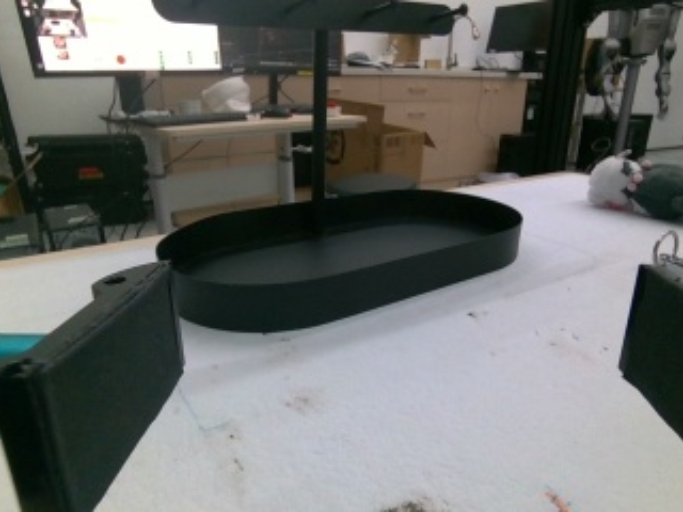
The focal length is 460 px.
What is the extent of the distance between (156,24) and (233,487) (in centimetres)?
169.6

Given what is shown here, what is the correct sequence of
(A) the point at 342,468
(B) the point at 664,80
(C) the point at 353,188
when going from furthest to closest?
(B) the point at 664,80, (C) the point at 353,188, (A) the point at 342,468

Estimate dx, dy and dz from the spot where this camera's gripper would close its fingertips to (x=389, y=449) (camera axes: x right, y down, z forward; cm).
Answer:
(0.6, 6.9, 6.9)

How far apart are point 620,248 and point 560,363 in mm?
215

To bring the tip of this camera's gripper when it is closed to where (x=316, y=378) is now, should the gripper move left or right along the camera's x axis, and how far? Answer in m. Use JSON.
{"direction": "left", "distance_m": 0.025}

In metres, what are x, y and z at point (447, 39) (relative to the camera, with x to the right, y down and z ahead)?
(0.743, -1.522, 3.220)

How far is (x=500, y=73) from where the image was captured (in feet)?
10.666

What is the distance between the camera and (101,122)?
105.19 inches

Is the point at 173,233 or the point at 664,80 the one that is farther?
the point at 664,80

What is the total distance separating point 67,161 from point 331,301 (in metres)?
2.626

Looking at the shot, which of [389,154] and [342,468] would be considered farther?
[389,154]

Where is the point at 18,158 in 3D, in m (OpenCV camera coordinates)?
(-1.626, -0.489, 2.360)

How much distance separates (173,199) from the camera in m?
1.834

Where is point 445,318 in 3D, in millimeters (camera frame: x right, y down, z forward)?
(63, 38, 281)

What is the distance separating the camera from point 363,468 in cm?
17.3

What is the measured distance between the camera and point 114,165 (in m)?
2.517

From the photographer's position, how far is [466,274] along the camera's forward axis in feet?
1.080

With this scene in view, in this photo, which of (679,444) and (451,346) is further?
(451,346)

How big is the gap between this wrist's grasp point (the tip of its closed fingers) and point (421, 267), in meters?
0.192

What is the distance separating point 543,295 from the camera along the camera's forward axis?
1.013ft

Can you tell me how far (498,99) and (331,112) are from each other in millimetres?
2007

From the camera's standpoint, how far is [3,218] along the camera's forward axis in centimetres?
150.6

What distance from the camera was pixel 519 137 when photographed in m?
3.166

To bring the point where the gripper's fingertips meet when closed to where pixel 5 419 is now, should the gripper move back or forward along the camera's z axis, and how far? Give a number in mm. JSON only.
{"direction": "back", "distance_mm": 56}

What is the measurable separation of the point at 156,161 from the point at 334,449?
1.715 m

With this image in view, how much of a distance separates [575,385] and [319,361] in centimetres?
12.5

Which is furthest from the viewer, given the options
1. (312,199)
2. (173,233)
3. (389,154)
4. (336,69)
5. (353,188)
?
(389,154)
